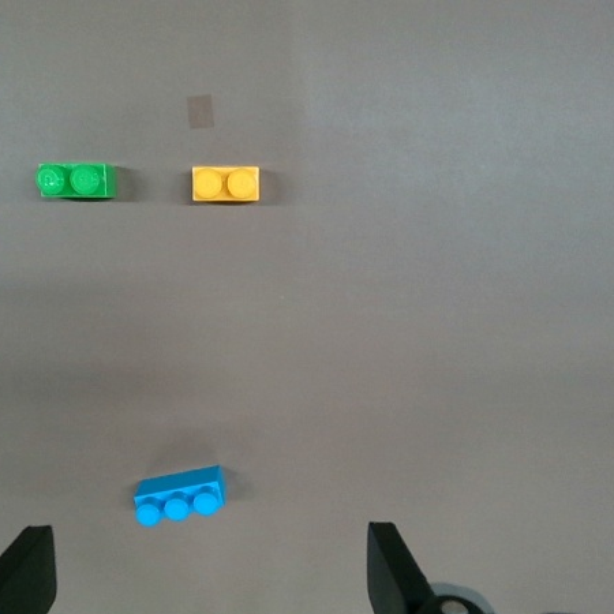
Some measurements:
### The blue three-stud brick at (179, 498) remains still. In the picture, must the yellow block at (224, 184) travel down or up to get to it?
Down

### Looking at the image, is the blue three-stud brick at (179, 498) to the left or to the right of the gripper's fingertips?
Left

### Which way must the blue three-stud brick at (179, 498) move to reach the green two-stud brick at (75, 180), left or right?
Left

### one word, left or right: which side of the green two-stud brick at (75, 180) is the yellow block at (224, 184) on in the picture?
Right

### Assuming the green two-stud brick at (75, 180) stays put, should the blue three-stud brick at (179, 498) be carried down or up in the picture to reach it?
Up

